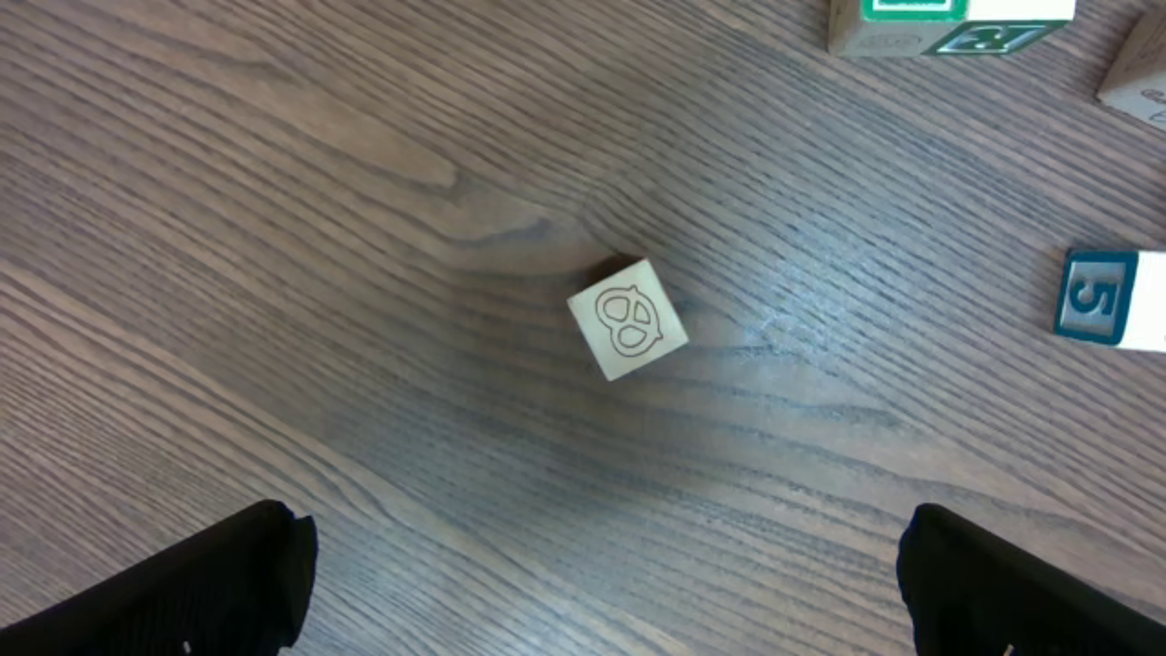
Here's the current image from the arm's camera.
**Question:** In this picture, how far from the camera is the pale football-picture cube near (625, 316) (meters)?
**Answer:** approximately 0.190 m

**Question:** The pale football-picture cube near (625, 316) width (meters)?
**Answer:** approximately 0.029 m

